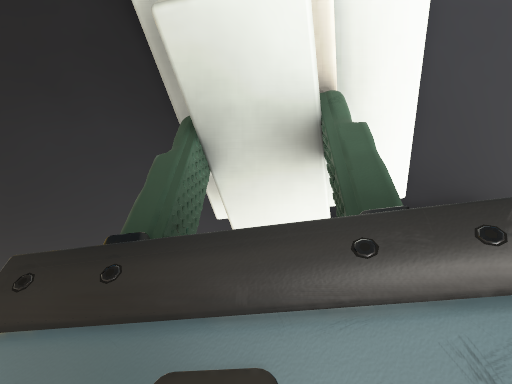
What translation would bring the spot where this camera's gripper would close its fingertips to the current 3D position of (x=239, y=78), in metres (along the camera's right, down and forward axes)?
(-0.009, -0.009, -0.033)

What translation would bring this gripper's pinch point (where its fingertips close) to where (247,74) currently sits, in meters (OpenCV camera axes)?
(-0.006, -0.010, -0.034)

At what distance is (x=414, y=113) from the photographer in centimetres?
16.4

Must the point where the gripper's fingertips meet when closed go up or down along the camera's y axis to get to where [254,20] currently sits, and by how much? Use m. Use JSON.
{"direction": "up", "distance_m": 0.023}

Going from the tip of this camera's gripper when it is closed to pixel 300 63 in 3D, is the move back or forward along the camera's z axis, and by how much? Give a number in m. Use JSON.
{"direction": "back", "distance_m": 0.037}

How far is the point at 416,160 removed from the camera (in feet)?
0.733

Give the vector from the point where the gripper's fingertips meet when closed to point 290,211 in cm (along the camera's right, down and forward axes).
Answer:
(1.3, 4.1, 0.8)

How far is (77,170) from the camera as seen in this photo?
0.787 ft

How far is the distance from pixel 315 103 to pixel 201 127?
0.045 m

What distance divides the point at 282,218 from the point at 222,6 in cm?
9.5

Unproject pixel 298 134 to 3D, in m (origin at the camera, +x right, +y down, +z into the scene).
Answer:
(0.017, -0.023, 0.130)

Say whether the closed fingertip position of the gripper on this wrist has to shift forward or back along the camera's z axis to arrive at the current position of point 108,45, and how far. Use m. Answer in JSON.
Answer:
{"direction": "forward", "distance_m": 0.032}

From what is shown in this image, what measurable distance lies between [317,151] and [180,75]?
60 millimetres

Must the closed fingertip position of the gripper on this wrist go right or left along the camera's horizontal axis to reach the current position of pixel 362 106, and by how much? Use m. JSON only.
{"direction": "right", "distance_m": 0.049}

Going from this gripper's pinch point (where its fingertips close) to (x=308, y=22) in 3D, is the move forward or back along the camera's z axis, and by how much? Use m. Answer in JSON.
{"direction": "back", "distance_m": 0.046}

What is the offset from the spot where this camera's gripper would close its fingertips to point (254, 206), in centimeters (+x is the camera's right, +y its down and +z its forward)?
(-0.4, 3.8, 0.7)

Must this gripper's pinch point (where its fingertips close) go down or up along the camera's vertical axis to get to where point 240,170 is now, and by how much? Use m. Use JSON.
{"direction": "down", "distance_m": 0.022}

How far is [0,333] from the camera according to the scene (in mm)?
63

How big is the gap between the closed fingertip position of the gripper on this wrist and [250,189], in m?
0.031

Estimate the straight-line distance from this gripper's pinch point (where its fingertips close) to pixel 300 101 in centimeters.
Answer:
3.1
